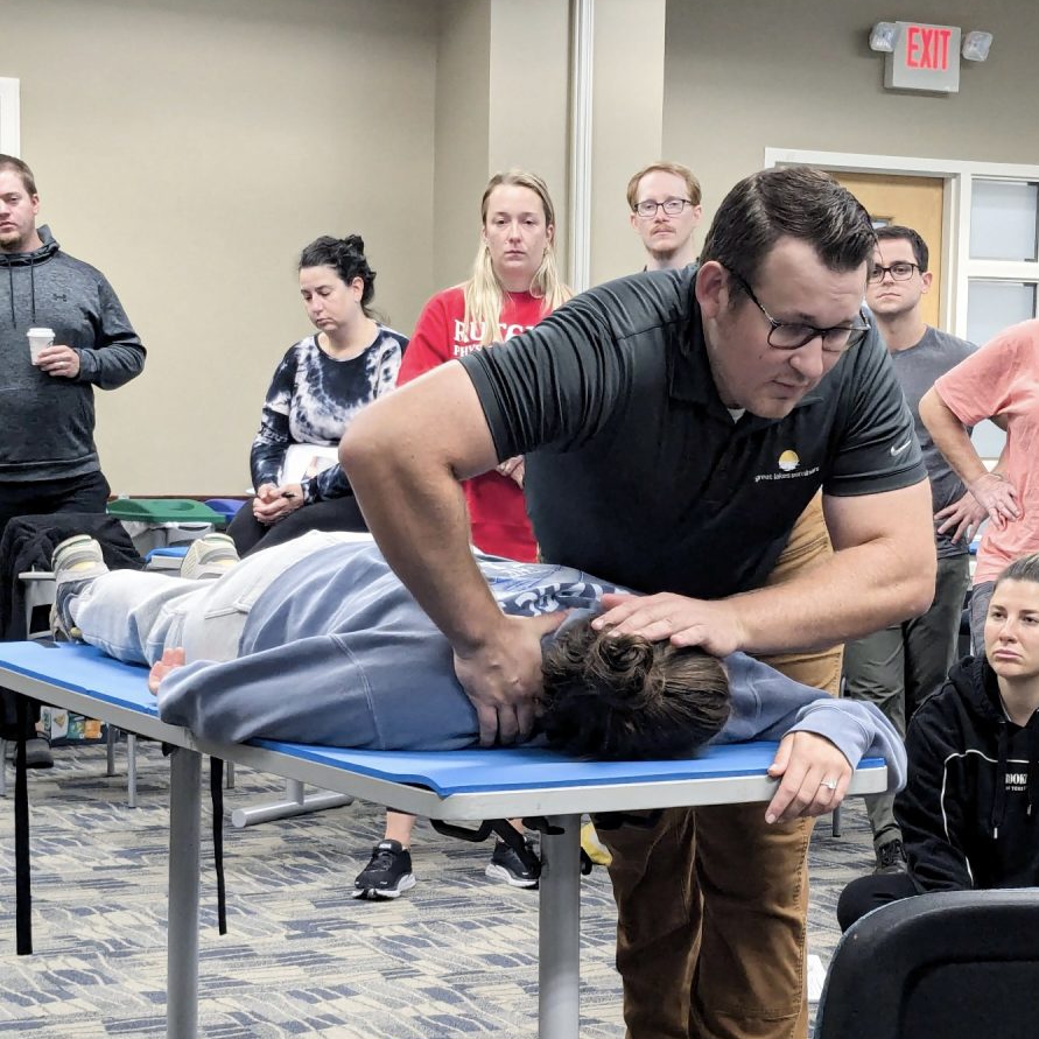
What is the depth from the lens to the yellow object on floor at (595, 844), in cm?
350.2
